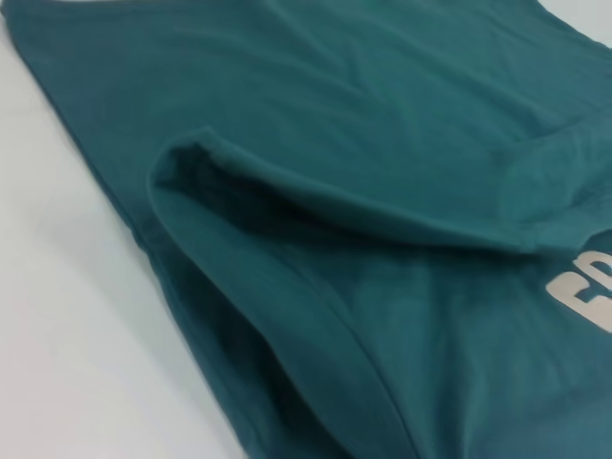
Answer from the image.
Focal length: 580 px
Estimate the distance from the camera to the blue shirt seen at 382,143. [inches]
14.7

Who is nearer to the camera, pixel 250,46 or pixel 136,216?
pixel 136,216

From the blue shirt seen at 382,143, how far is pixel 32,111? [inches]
8.1

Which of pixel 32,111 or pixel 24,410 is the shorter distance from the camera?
pixel 24,410

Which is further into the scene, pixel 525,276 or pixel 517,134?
pixel 517,134

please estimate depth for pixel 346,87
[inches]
16.0

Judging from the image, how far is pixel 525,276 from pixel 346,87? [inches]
7.0

